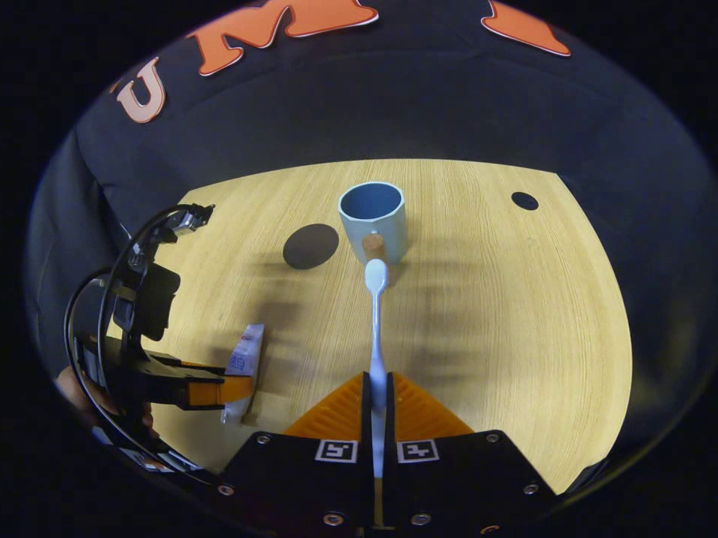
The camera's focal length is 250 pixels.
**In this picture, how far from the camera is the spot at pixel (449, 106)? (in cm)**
31.9 cm

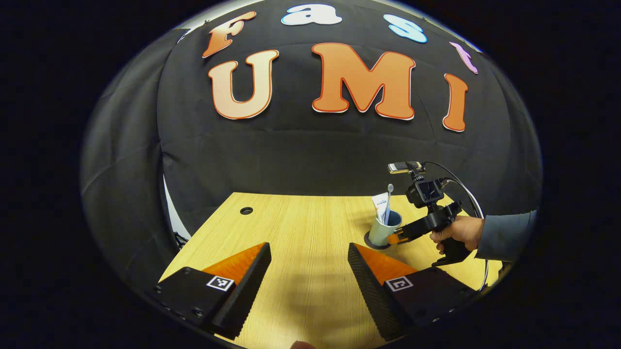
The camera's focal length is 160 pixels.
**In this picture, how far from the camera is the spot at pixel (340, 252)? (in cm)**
38.4 cm

